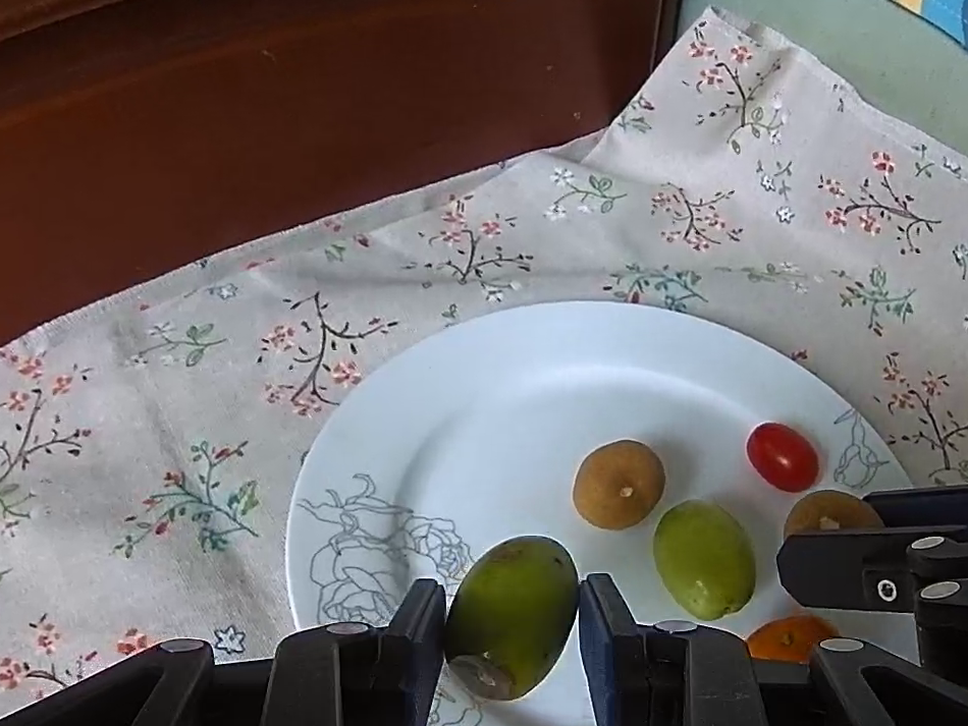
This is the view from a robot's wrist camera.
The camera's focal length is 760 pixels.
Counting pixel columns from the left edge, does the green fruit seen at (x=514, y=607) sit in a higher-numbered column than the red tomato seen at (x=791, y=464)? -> no
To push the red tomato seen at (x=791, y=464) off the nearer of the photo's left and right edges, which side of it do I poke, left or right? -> left
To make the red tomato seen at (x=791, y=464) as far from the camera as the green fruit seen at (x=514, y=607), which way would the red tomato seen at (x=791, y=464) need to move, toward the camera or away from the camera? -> toward the camera
